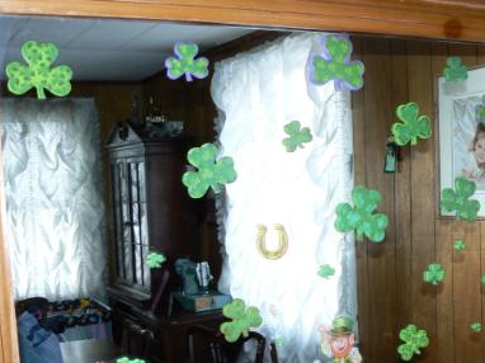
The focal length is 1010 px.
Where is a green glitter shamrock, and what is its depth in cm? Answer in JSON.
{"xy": [38, 71], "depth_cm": 182.9}
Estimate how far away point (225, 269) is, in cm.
205.1
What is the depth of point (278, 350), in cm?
212.7
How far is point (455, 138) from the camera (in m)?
2.52
